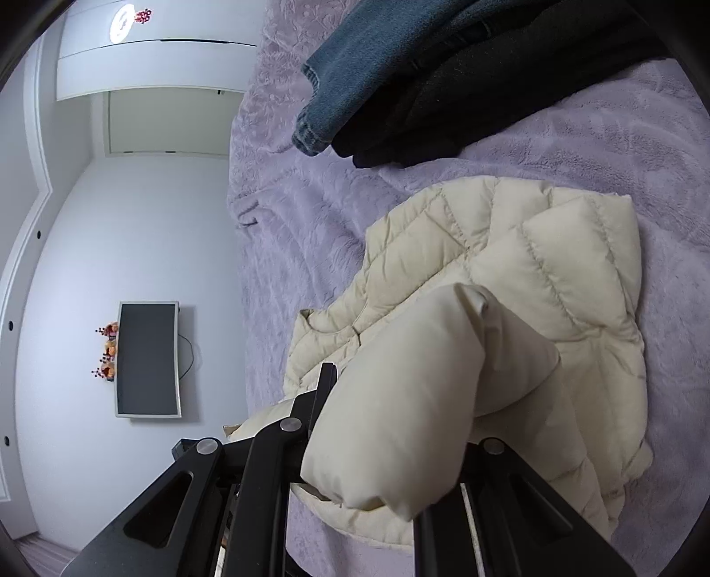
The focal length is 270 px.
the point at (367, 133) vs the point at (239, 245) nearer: point at (367, 133)
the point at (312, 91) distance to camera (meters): 0.442
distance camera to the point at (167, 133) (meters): 1.683
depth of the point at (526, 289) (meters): 0.117
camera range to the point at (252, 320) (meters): 0.841
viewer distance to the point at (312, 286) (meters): 0.409
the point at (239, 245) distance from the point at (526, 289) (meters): 1.105
